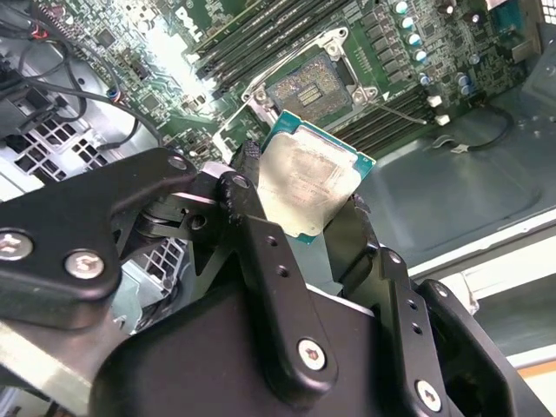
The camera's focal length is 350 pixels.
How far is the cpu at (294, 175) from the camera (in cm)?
15.2
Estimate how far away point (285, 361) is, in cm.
5.8
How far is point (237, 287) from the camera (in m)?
0.077
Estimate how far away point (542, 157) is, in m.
0.229
